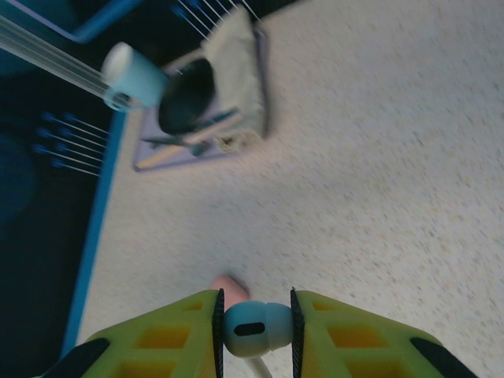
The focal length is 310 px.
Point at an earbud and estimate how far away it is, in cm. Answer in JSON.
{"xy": [257, 327], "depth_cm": 8.2}
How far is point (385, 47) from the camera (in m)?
0.369
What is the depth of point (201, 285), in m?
0.443
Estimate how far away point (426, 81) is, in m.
0.330
